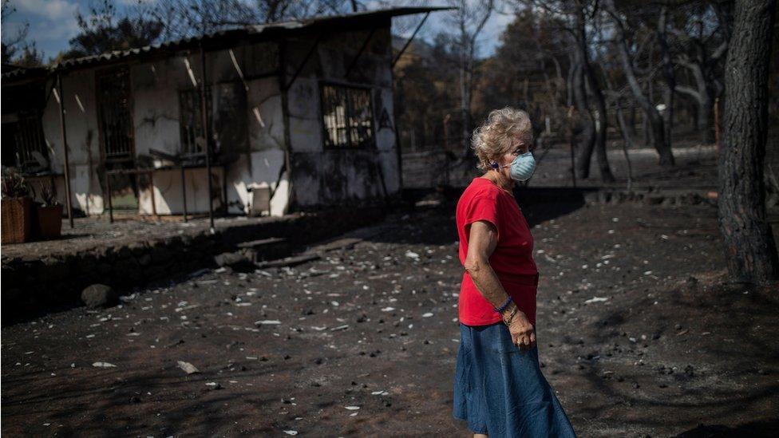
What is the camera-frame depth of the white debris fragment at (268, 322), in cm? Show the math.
Edges: (254, 322), (281, 322)
Real size across the line of sight ≈ 29.8 cm
Size in the image = 281 − 254 = 27 px
Focal length ≈ 600 px
Distance = focal length × real size ÷ size in the image = 600 × 29.8 ÷ 27 = 662.2 cm
